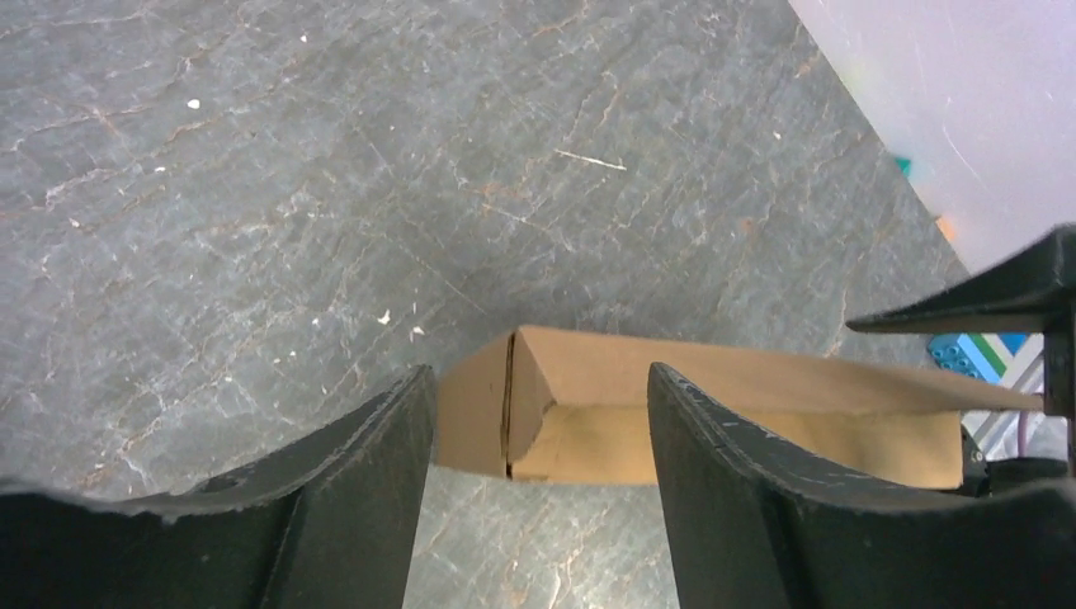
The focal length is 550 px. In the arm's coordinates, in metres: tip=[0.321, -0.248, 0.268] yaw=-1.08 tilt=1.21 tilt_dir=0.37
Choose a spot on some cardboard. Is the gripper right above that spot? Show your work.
Cardboard: at (898, 432)
Going straight down, the gripper lands at: (424, 439)
Gap right in the image ~ 0.207 m
Gap up in the image ~ -0.006 m
Image right, in the arm's axes = (cos(yaw), sin(yaw)) = (cos(-1.08), sin(-1.08)) = (0.471, -0.882)
Image up, in the arm's axes = (-sin(yaw), cos(yaw)) = (0.882, 0.471)
Move = gap right * image right + gap up * image up = 0.207 * (0.471, -0.882) + (-0.006) * (0.882, 0.471) = (0.092, -0.185) m
Goal = tip + move = (0.321, -0.248) + (0.092, -0.185) = (0.413, -0.433) m
Length of the move = sqrt(0.092**2 + (-0.185)**2) = 0.207 m
Lined up (within 0.02 m)? 0.207 >= 0.02, so no
